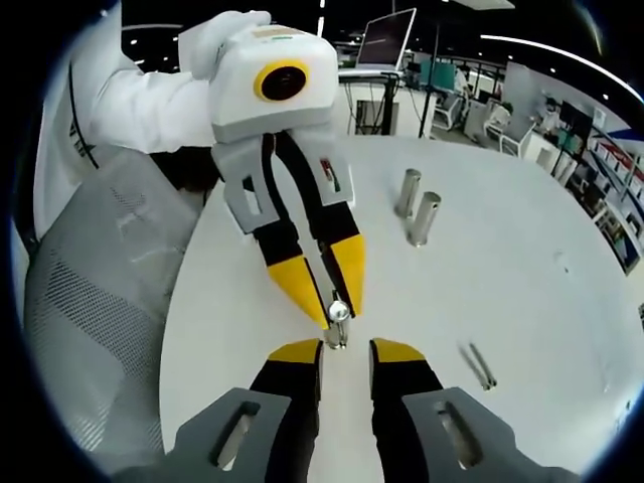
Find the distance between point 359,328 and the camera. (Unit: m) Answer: 0.173m
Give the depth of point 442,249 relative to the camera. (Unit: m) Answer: 0.234m
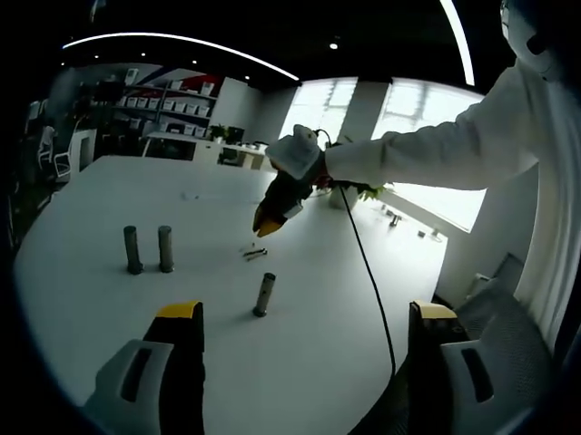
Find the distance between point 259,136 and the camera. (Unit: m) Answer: 4.774m
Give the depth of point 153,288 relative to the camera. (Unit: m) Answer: 0.179m
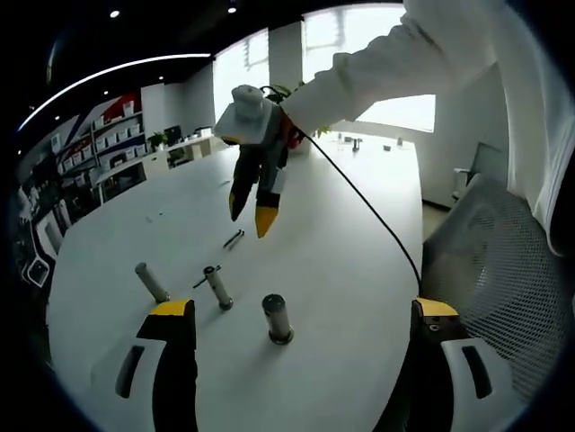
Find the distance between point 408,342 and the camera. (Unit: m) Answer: 0.152m
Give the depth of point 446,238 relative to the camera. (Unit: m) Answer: 0.239m
